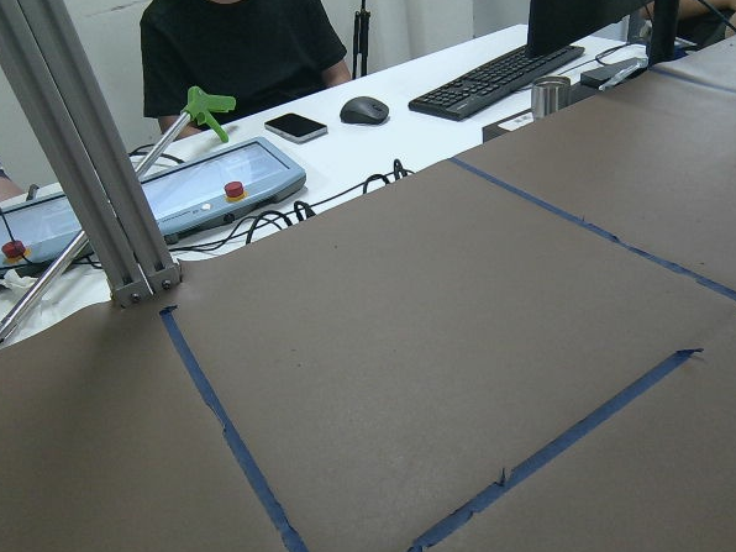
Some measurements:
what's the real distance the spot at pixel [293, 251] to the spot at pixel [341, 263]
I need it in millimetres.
63 millimetres
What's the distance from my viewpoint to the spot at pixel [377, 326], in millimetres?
505 millimetres
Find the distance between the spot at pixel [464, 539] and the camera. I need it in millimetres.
339 millimetres
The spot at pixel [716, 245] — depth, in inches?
20.7 inches
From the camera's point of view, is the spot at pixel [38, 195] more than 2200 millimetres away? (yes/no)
no
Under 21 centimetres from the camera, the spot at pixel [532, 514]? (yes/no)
no
